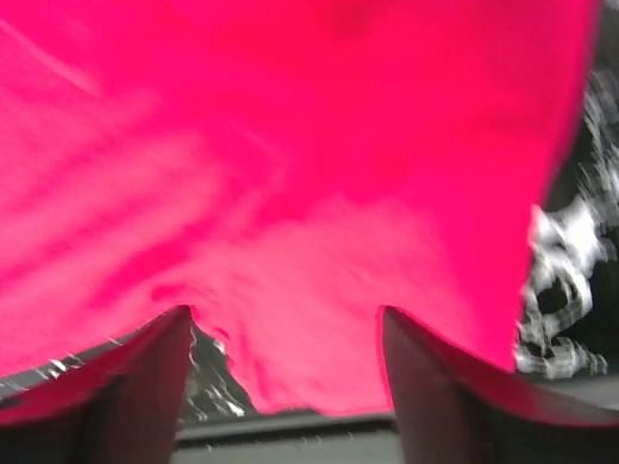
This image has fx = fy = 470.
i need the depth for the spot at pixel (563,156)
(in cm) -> ~18 centimeters
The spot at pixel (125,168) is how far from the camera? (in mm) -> ~217 millimeters
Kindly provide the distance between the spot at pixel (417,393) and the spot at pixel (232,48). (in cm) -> ~14 centimeters
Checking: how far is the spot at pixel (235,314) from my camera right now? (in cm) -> ~27 centimeters
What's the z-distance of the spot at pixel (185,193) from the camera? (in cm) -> ~22 centimeters
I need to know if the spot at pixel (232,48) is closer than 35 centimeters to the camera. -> yes
